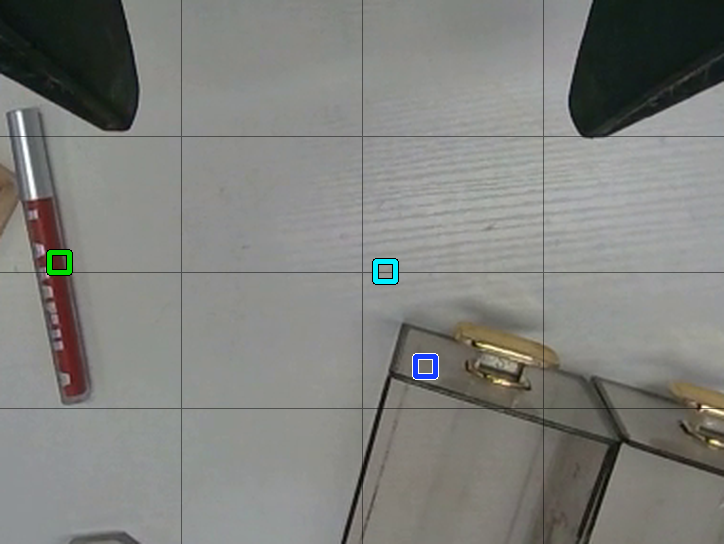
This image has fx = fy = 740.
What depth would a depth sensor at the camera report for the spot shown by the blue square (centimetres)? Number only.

26.6

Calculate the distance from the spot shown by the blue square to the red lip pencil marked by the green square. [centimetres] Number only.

16.8

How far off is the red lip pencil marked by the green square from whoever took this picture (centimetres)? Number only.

32.0

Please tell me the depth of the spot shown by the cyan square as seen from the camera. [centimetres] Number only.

31.1

